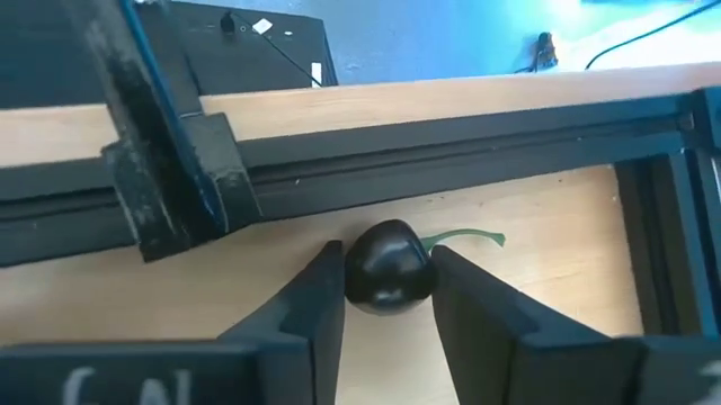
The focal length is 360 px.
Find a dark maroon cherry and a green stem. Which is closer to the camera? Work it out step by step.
Dark maroon cherry: pixel (388, 279), depth ≈ 9.0 cm
Green stem: pixel (491, 235), depth ≈ 12.2 cm
Comparison: 9.0 < 12.2
Closer to the camera: dark maroon cherry
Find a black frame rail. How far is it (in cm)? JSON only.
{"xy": [337, 169], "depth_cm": 9.3}
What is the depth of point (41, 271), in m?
0.085
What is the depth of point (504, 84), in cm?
11.5
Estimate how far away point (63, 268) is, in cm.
8.6
